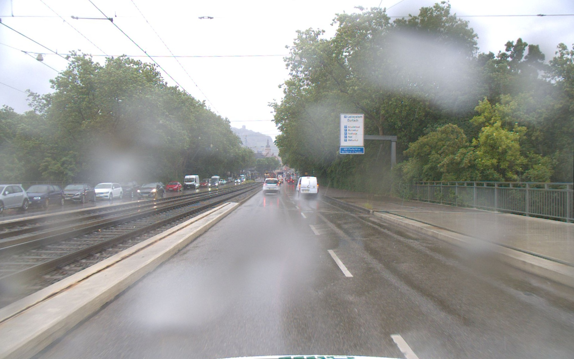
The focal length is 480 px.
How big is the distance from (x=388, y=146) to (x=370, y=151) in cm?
158

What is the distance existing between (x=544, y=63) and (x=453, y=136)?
57.9ft

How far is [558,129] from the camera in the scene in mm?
25111

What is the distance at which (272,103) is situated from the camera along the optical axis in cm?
6797

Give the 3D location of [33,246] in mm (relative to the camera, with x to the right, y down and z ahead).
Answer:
(-5220, 1354, 9738)

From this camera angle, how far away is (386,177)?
131 ft

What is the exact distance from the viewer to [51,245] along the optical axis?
34.8 feet

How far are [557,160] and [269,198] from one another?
2823cm

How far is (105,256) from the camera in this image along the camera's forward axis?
8.75 metres

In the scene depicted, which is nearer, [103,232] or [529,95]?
[103,232]

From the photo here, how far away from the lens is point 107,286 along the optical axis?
610 centimetres

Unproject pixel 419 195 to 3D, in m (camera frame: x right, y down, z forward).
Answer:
(7.98, 1.13, 30.17)

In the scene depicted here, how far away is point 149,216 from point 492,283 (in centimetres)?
1434

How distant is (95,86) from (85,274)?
179 ft

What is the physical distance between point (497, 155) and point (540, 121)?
12.9 feet

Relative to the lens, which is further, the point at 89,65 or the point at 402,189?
the point at 89,65

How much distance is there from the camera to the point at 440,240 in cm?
1306

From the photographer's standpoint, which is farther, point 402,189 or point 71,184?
point 71,184

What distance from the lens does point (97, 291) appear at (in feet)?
19.2

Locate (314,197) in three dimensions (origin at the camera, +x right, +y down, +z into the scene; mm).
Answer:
(1798, 1552, 38837)

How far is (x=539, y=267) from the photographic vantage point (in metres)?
8.20

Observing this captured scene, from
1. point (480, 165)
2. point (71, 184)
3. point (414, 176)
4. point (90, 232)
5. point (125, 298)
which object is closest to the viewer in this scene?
point (125, 298)

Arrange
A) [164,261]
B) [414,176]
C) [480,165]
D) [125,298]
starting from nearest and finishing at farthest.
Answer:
[125,298] → [164,261] → [480,165] → [414,176]
